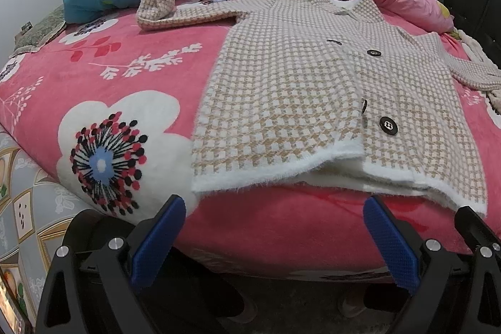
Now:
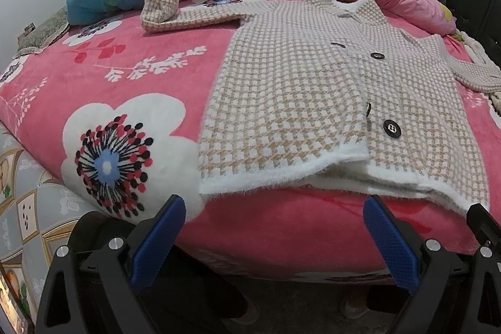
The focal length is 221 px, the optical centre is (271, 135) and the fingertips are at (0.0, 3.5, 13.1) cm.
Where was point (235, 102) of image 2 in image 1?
[230, 98]
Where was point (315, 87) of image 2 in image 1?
[311, 84]
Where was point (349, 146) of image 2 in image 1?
[344, 142]
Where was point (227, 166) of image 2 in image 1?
[221, 163]
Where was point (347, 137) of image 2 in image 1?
[342, 133]
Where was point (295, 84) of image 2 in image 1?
[290, 80]
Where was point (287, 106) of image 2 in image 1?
[282, 102]
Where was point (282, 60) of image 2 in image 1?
[278, 57]
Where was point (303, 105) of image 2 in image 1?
[298, 102]
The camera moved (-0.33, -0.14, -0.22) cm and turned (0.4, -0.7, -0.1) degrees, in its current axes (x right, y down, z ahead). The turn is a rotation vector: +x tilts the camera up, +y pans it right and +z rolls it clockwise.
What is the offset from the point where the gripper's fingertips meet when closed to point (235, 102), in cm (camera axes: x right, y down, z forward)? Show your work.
Match in image 1: (230, 98)
Lens distortion: small
With the camera's turn undone = (230, 98) rotated by (-0.4, 0.7, 0.1) degrees = (233, 100)
Disparity in x = 233 - 235 = -2 px, too small to triangulate
Estimated depth ~ 25.1 cm
Right of the camera ~ -4.2 cm
Down from the camera ~ -3.9 cm
Offset = (right, down, depth) - fingertips = (-4.2, -3.9, 25.1) - (0.0, 3.5, 13.1) = (-4.2, -7.4, 12.0) cm
Between the fingers? no
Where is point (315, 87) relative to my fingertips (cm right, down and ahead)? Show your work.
Match in image 1: (311, 84)
Lens distortion: small
With the camera's turn undone = (311, 84) rotated by (-0.4, 0.7, 0.1) degrees = (314, 86)
Disparity in x = 314 - 315 = -1 px, too small to triangulate
Estimated depth ~ 25.3 cm
Right of the camera ~ 5.2 cm
Down from the camera ~ -5.7 cm
Offset = (right, down, depth) - fingertips = (5.2, -5.7, 25.3) - (0.0, 3.5, 13.1) = (5.2, -9.2, 12.2) cm
Between the fingers? no
